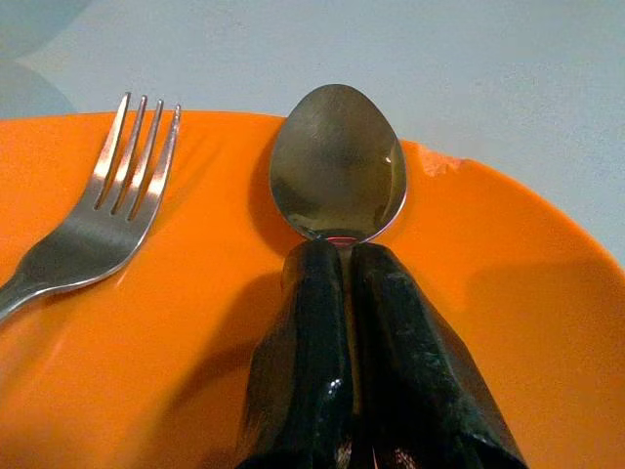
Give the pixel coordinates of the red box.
No red box in view, so I can't say.
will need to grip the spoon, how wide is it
I'd put it at 0.045 metres.
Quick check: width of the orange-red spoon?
This photo doesn't show any orange-red spoon.
